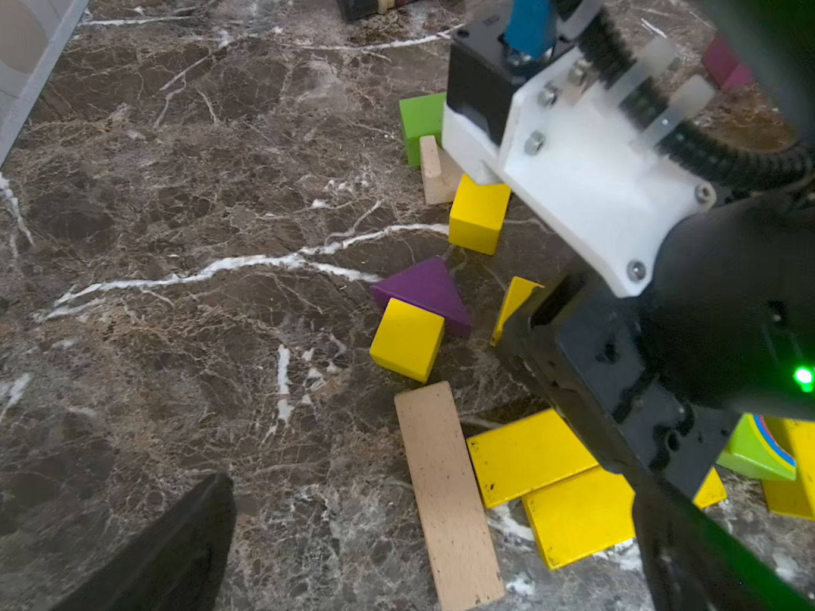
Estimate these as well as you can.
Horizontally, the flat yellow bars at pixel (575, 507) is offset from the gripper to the right.
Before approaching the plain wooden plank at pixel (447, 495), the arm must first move 0.7 centimeters right and 8.6 centimeters down.
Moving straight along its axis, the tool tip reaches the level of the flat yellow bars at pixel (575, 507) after 5.6 centimeters.
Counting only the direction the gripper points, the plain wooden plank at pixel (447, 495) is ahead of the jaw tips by 6.0 centimeters.
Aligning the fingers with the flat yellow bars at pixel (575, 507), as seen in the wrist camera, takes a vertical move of 8.7 centimeters down.
